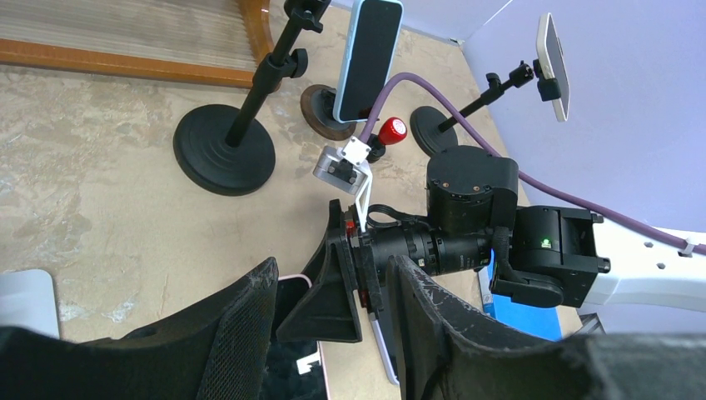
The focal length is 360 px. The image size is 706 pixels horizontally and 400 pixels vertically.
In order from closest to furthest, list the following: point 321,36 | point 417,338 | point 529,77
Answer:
point 417,338
point 529,77
point 321,36

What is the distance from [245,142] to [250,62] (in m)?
0.141

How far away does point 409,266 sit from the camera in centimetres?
13.0

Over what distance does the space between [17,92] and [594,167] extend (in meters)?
0.905

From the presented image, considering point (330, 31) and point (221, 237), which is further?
point (330, 31)

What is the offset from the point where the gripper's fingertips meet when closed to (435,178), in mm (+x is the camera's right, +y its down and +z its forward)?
(65, -43, 119)

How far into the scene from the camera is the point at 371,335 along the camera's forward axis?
43.3 centimetres

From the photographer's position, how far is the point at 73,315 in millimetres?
280

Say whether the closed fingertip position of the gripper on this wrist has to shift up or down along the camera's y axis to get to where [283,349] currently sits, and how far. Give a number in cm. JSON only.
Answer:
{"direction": "down", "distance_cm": 11.9}

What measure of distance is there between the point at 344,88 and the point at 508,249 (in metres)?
0.270

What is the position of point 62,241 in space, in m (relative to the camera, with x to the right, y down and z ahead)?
(-0.245, 0.031, 0.293)

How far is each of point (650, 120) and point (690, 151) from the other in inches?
3.28

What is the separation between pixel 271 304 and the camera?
12.5 cm

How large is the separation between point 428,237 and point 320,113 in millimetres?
278

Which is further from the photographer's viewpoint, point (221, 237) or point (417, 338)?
point (221, 237)

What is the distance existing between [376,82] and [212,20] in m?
0.232

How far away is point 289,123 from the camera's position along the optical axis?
48.2cm

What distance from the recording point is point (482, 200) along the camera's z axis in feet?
0.852

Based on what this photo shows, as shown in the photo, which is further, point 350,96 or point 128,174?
point 350,96

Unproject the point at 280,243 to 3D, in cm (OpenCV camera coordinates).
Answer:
(-8.8, 4.6, 40.9)

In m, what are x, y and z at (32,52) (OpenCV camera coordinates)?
(-0.284, -0.131, 0.310)

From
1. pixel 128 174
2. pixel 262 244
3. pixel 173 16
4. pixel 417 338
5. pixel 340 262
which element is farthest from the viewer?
pixel 173 16

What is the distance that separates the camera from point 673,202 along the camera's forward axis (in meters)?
0.649

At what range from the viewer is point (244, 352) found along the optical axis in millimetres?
95

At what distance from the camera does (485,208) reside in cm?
26.9

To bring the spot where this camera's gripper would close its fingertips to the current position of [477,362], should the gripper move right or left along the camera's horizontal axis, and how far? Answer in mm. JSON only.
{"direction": "right", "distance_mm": 24}

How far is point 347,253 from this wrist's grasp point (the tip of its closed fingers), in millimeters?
134
